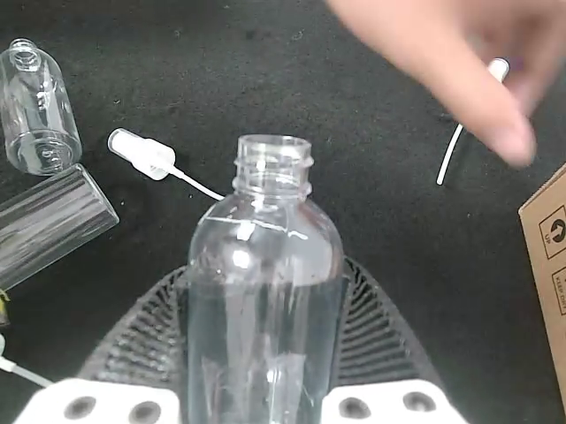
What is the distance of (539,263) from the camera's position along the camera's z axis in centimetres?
22.0

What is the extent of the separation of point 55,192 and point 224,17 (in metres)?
0.19

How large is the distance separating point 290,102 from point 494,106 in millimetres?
165

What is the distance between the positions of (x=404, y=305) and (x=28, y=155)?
24.7 centimetres

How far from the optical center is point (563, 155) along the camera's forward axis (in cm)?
27.0

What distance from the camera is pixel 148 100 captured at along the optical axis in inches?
11.38

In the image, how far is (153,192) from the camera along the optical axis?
0.26m

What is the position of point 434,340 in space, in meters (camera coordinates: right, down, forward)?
(0.084, 0.071, 0.217)

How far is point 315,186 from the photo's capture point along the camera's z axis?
0.848 feet

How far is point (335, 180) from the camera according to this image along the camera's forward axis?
0.26 meters

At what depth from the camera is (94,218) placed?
0.24 m

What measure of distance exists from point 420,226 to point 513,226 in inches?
2.23

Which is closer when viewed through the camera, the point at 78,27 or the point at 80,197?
the point at 80,197

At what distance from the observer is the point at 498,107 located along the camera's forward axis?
5.64 inches

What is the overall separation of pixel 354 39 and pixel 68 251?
0.836 feet

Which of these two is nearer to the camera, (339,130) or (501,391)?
(501,391)

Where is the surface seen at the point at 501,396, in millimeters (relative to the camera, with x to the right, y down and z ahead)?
(114, 96, 205)

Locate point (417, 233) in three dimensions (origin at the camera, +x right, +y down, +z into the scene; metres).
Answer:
(0.085, 0.015, 0.245)

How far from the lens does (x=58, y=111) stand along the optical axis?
0.27 m

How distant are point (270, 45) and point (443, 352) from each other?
0.24 m

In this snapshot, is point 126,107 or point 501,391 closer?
point 501,391
